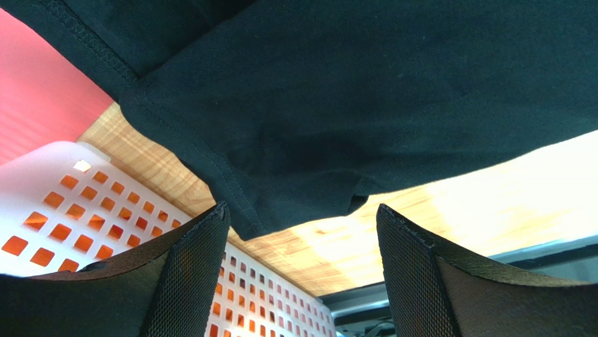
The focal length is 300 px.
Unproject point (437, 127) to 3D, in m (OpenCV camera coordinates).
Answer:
(0.058, -0.019, 0.131)

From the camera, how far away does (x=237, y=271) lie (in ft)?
0.725

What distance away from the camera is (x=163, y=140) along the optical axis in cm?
15.2

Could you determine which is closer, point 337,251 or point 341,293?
point 337,251

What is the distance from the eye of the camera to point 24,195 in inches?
5.19

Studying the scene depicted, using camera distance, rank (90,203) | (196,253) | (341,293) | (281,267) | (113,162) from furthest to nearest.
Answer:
1. (341,293)
2. (281,267)
3. (113,162)
4. (90,203)
5. (196,253)

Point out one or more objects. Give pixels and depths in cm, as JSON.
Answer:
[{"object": "white basket", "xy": [63, 210], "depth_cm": 14.2}]

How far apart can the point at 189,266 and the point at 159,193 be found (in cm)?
12.8

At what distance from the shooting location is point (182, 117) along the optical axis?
0.460 ft

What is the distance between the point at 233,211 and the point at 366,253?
0.112 m

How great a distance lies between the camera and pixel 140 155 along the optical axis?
0.611 feet

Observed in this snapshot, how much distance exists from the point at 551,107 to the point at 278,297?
214 mm

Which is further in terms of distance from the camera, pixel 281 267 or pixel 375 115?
pixel 281 267

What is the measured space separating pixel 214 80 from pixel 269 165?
5.5 cm

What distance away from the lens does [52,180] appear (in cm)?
14.6

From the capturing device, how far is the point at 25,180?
0.450 ft

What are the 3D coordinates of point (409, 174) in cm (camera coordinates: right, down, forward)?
(5.5, 0.1, 15.7)

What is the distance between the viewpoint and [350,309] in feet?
1.011
